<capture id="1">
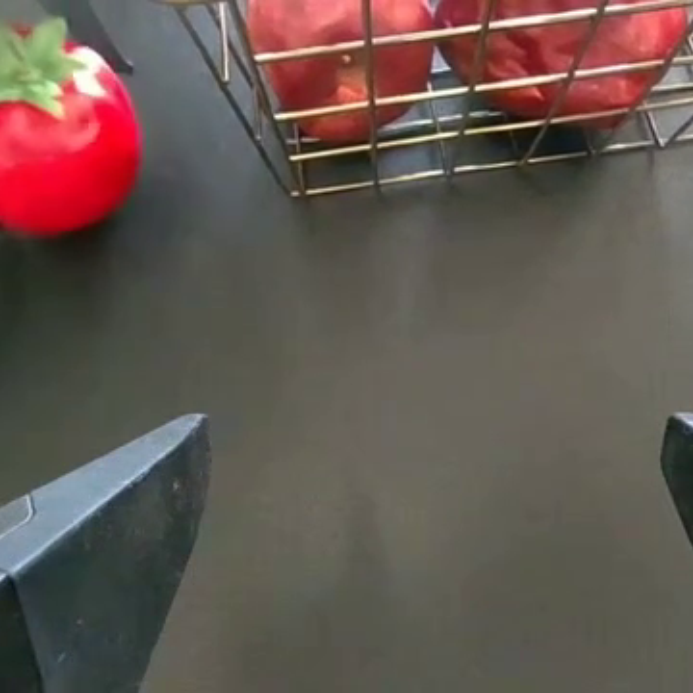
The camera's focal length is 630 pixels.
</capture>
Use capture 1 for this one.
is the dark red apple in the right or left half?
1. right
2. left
1
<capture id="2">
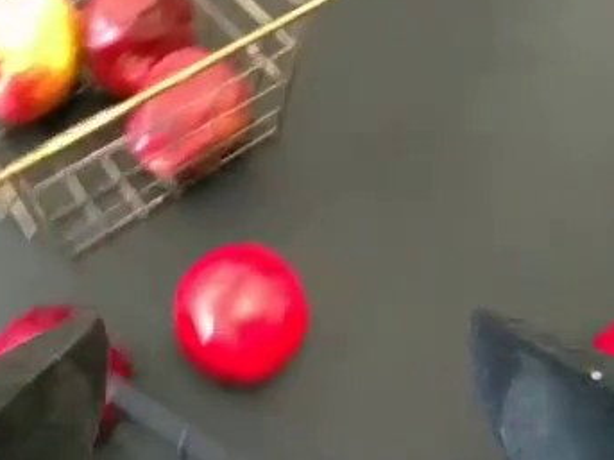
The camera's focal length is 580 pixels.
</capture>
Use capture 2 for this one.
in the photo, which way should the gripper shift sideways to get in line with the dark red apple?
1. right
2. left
2
